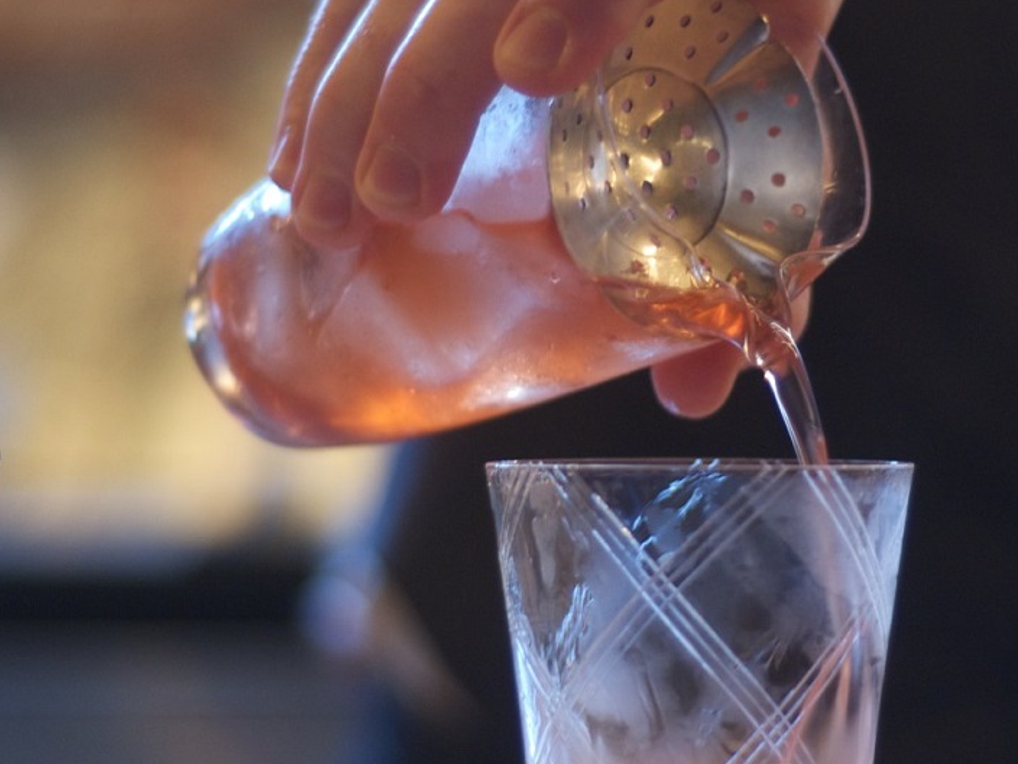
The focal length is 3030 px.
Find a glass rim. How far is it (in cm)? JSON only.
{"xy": [700, 463], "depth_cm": 60.5}
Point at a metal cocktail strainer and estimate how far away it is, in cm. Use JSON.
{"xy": [707, 156], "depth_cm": 63.8}
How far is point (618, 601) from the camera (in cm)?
60.5
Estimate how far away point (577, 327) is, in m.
0.680
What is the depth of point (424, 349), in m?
0.685
